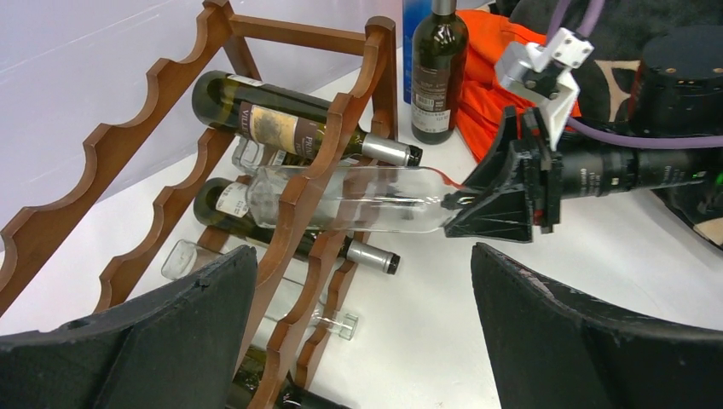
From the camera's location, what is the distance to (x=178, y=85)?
0.402 metres

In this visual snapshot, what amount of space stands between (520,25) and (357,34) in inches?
12.52

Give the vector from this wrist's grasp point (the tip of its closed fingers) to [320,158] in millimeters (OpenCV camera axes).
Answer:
(-40, -60, 178)

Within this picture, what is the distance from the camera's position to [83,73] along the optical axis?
0.494m

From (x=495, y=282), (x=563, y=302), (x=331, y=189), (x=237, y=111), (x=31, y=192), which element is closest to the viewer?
(x=563, y=302)

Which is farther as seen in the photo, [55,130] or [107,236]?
[107,236]

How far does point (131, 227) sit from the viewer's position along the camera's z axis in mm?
590

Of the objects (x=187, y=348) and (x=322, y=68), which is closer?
(x=187, y=348)

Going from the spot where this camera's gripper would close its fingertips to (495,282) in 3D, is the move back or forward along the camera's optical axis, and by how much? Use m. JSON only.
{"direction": "back", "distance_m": 0.029}

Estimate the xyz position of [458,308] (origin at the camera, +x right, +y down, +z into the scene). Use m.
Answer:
(0.120, 0.136, 0.487)

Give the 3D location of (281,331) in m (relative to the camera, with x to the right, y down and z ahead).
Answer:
(-0.080, 0.117, 0.342)

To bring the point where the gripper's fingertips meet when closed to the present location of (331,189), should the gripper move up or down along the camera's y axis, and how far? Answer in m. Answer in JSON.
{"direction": "up", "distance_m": 0.035}

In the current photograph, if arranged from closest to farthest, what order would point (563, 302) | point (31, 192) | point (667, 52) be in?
point (563, 302) < point (667, 52) < point (31, 192)

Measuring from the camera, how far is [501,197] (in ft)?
1.027

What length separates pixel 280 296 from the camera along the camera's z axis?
1.510 ft

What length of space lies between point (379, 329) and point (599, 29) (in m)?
0.502

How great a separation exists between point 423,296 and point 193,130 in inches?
18.88

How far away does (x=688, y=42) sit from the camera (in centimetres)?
23.4

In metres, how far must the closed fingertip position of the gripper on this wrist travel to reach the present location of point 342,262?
0.362

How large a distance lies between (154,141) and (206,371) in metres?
0.628

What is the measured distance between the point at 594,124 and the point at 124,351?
1.081 feet

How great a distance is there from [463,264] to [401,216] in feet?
0.659

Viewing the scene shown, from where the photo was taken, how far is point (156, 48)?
1.724 ft

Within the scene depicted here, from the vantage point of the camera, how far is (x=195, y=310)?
0.094 m

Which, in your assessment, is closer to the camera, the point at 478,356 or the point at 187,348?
the point at 187,348

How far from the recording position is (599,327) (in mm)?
68

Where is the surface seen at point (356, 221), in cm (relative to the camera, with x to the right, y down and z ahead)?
(-1.1, 1.5, 37.0)
